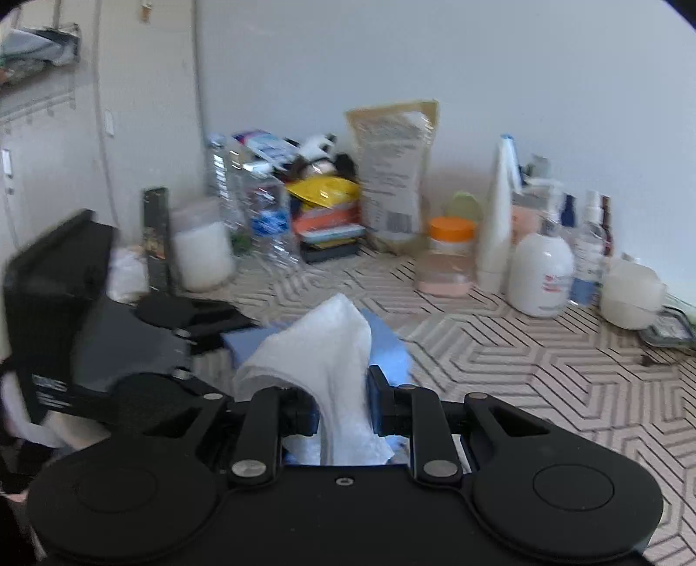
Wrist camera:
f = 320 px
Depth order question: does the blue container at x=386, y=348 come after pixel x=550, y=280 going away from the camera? no
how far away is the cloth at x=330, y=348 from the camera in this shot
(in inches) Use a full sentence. Seen from the camera, the cloth at x=330, y=348 lies at a depth of 5.2 inches.
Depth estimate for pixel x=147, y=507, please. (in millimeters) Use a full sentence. From the lens, pixel x=147, y=507 is about 39 millimeters away.
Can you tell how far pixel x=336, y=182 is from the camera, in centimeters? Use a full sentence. The camera sees pixel x=336, y=182 at a depth of 51.7 centimeters.
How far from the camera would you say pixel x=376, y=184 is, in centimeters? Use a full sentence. In this image, the depth of pixel x=376, y=184 is roughly 46.4 centimeters.
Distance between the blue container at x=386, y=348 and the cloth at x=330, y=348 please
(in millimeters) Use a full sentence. Going straight from the blue container at x=386, y=348 to the cloth at x=330, y=348 covers 71 millimeters.
